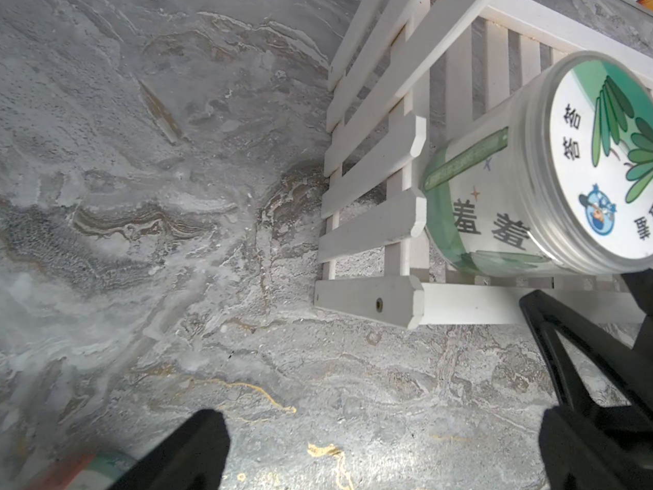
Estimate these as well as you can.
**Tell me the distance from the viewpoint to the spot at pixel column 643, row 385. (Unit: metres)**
0.122 m

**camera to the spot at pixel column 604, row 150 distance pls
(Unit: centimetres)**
12.2 cm

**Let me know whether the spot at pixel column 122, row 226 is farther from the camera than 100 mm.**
Yes

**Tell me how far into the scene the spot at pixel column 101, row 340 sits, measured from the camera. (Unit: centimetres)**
26.3 cm

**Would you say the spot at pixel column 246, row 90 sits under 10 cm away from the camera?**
No

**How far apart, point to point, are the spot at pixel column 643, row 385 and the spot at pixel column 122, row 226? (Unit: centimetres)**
31.6 cm

